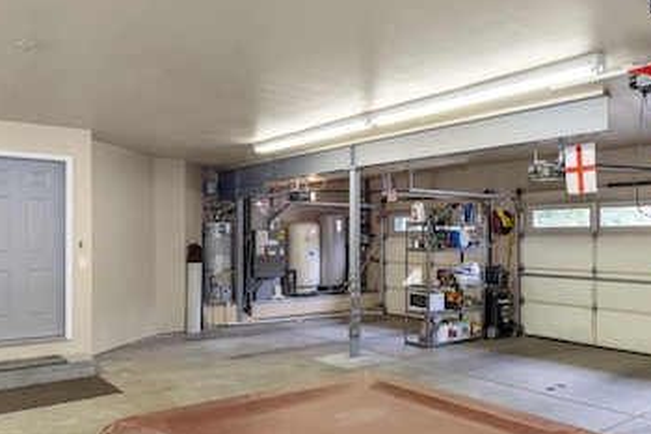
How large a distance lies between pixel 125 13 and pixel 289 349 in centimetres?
547

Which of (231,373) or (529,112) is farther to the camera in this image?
(231,373)

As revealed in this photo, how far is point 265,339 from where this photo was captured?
8.70 metres

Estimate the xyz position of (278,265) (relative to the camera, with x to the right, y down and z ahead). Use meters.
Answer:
(-0.85, 0.93, 10.62)

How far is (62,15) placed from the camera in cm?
350

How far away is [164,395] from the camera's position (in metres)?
5.61

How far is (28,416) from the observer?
5056 millimetres

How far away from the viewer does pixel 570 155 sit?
4810 millimetres

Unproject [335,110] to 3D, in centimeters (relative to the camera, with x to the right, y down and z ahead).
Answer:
(13, -108, 577)

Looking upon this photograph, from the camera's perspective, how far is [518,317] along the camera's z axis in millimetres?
8864

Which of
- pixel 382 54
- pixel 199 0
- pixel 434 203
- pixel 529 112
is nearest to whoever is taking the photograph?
pixel 199 0

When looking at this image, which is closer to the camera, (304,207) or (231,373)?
(231,373)

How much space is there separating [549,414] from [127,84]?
15.2 ft

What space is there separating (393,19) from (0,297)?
5.57 metres

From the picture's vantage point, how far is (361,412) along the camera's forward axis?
258cm

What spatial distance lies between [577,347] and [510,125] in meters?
4.29

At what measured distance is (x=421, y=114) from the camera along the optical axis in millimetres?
5522

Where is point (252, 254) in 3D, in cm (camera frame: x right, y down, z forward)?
(-131, 71, 1041)

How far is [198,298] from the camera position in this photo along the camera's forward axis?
940 centimetres

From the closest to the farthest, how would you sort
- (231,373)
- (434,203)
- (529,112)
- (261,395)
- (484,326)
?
(261,395), (529,112), (231,373), (484,326), (434,203)

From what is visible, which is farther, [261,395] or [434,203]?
[434,203]

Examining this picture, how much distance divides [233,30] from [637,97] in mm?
3558

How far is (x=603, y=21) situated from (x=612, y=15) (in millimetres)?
90
